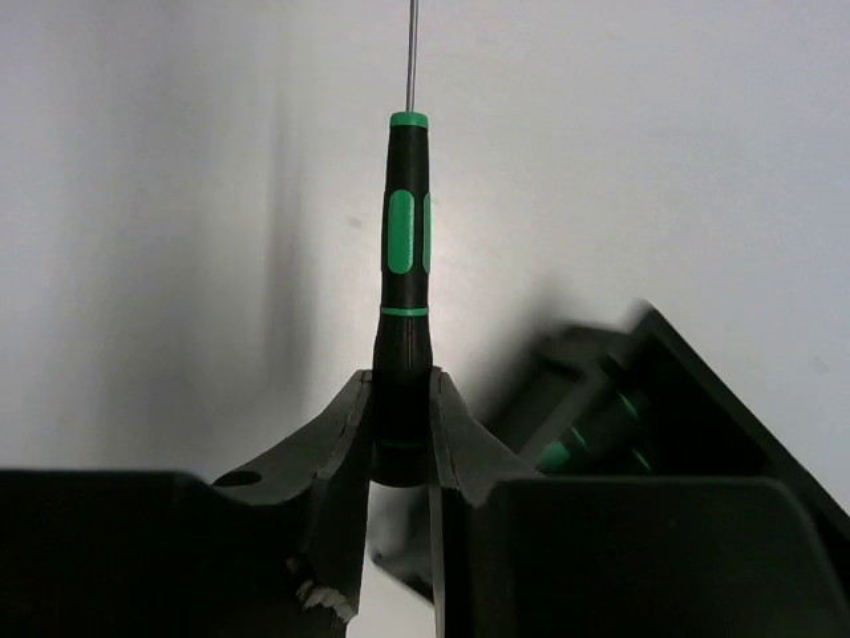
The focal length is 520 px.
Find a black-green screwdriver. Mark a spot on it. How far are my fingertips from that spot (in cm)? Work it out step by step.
Where the fingertips would meet: at (403, 385), depth ≈ 14.9 cm
Black-green screwdriver: at (403, 359), depth ≈ 13.1 cm
Ahead = object depth - fingertip depth = 13.1 - 14.9 = -1.8 cm
Right of the fingertips ≈ 0.1 cm
Down from the fingertips ≈ -0.8 cm
Straight-line distance = sqrt(ahead^2 + right^2 + down^2) = sqrt((-1.8)^2 + 0.1^2 + (-0.8)^2) = 2.0 cm
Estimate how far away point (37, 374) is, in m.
0.252
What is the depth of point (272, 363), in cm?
27.7
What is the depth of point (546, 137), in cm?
30.5
